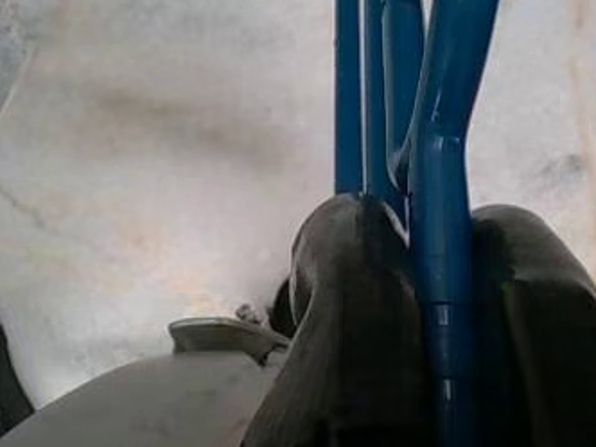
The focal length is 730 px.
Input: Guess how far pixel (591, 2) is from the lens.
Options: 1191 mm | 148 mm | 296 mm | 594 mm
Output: 594 mm
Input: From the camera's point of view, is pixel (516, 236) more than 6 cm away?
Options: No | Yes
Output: Yes
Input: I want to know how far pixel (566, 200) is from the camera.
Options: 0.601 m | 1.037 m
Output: 0.601 m
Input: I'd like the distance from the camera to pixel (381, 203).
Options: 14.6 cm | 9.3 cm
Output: 9.3 cm
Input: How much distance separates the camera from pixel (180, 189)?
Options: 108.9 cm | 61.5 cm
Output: 61.5 cm
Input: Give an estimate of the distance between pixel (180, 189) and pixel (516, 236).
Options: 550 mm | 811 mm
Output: 550 mm
